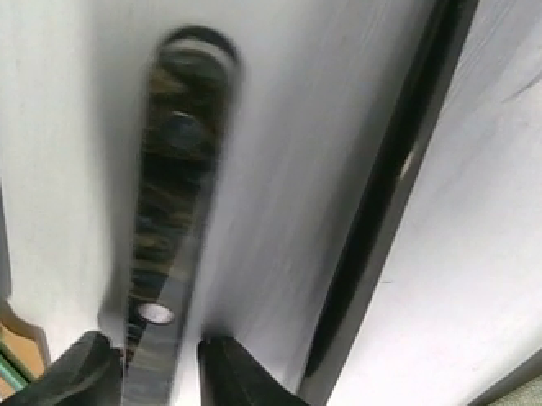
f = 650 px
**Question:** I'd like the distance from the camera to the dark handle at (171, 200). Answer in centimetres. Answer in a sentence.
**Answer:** I'd estimate 10.7 cm.

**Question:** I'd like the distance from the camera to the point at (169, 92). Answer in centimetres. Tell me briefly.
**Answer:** Around 9.2 cm.

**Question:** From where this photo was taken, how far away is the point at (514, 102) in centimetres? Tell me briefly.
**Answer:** Roughly 9.1 cm from the viewpoint.

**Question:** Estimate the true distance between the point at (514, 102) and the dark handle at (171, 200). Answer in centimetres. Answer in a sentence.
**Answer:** That's roughly 5.2 cm.

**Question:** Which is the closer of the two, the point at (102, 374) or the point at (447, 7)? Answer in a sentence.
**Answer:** The point at (447, 7) is in front.

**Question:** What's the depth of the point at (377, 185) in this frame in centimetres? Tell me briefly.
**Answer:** Roughly 10.1 cm.

